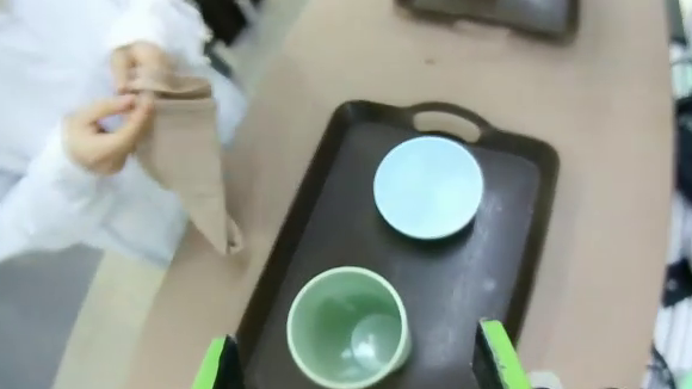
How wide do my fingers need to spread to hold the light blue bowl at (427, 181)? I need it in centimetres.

11.5 cm

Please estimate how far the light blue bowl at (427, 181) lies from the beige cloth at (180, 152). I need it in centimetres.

Roughly 26.4 cm in a straight line.

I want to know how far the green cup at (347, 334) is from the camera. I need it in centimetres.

The green cup at (347, 334) sits about 43.1 cm away.

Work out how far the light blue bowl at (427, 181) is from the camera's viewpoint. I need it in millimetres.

I'd estimate 446 mm.

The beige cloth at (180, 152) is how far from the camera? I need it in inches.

It's roughly 17.5 in from the lens.

